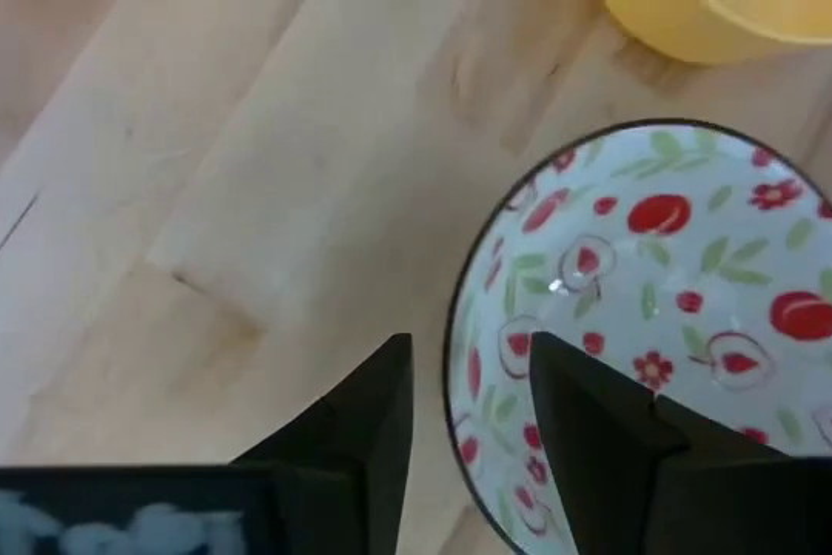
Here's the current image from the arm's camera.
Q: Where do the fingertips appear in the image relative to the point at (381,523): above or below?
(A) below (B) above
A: (B)
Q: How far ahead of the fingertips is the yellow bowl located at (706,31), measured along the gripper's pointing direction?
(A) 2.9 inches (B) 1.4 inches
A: (A)
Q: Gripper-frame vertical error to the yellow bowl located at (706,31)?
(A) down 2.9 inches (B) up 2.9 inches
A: (B)
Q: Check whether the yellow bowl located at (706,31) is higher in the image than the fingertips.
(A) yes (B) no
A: (A)
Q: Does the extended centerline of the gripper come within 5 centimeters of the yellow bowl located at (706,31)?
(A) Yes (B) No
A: (B)
